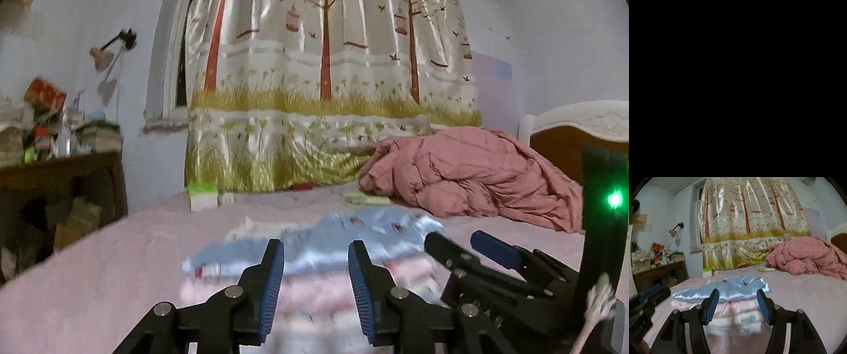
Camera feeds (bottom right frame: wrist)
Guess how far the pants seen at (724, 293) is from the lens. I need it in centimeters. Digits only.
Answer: 19.1
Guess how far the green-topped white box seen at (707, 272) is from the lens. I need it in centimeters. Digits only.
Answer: 78.9
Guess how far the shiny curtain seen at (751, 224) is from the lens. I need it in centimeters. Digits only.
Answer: 86.4
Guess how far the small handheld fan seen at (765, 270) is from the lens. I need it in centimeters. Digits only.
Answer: 72.1
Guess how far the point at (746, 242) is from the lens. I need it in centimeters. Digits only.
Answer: 92.2
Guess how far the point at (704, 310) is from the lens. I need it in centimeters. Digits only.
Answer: 7.1
